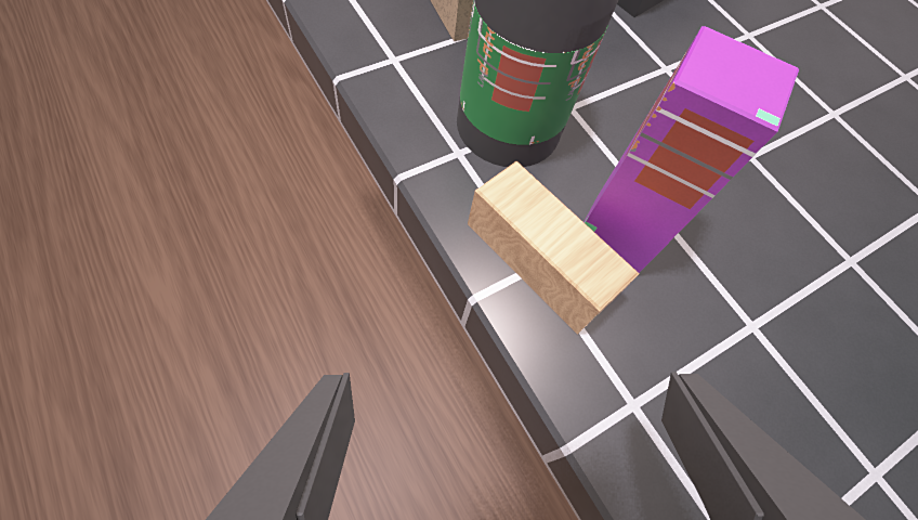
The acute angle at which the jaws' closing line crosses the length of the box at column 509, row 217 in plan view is 48°.
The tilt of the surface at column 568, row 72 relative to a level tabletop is 90°.
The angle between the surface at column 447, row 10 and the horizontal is 90°.
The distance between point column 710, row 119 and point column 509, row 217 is 6.8 cm.
